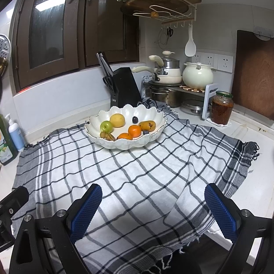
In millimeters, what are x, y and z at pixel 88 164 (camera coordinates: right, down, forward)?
(-147, 79, 380)

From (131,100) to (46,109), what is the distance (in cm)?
44.4

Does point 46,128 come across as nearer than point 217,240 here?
No

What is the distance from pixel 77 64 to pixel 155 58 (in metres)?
0.38

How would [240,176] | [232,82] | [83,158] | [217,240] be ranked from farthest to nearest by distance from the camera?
[232,82] → [83,158] → [240,176] → [217,240]

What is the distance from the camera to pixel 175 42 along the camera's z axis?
63.2 cm

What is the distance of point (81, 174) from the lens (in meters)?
0.35

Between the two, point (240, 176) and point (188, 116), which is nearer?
point (240, 176)

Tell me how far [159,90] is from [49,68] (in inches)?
23.46

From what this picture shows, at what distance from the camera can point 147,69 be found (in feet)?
2.01

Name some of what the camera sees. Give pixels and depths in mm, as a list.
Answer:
- dark plum (135, 119): 556 mm
- white scalloped bowl (127, 140): 353 mm
- checked cloth (129, 181): 315 mm

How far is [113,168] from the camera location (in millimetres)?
363

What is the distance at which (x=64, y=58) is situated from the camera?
1.709 feet

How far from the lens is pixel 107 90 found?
2.369 feet

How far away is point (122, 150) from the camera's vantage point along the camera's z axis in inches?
16.78

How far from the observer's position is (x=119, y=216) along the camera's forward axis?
0.785 feet

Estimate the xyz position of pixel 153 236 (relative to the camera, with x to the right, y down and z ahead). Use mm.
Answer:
(24, 180, 198)

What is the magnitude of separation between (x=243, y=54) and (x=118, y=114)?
638 millimetres
